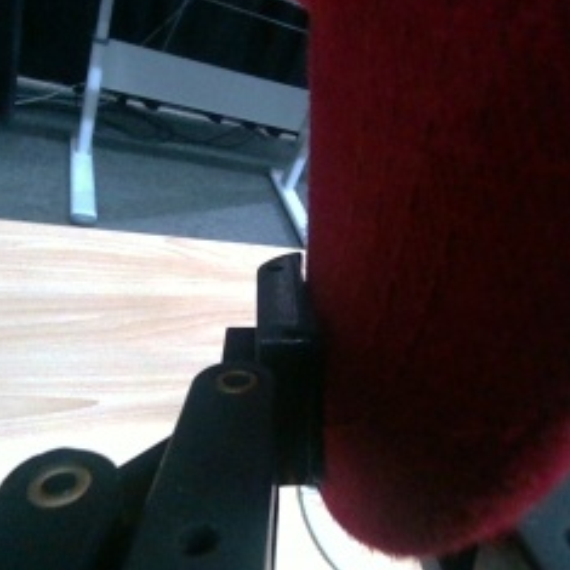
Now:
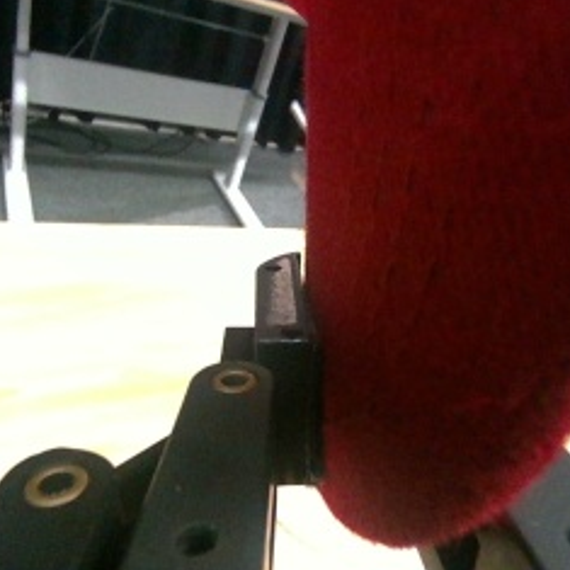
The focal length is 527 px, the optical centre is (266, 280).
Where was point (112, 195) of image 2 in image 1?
[171, 184]
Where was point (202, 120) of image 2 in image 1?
[265, 116]
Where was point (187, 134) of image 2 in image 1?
[249, 129]
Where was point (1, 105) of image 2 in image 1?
[75, 87]
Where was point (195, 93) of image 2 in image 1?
[262, 91]
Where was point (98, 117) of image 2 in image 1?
[164, 106]
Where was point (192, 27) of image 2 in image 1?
[266, 25]
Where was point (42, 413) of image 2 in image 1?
[116, 425]
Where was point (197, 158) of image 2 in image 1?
[256, 154]
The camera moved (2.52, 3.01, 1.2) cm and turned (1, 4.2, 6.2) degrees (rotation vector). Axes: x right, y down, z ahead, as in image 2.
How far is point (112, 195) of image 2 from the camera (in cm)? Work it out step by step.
Match in image 1: (171, 184)
Lens distortion: small
With the camera's turn undone = (171, 184) rotated by (-1, -4.2, -6.2) degrees = (121, 205)
Disparity in y = 205 − 195 = 10 px
Pixels from centre = 205 − 280 = -75 px
Depth = (focal length × move down − pixels from centre × move ahead) / disparity = (527 × 3.01 − (-75) × 1.2) / 10 = (1586.27 − (-90)) / 10 = 1676.27 / 10 = 167.6 cm
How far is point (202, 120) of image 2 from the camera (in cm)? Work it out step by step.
Match in image 1: (265, 116)
Lens distortion: small
With the camera's turn undone = (265, 116) rotated by (-1, -4.2, -6.2) degrees = (209, 129)
Disparity in y = 129 − 120 = 9 px, too small to triangulate
Estimated depth ≈ 176.5 cm
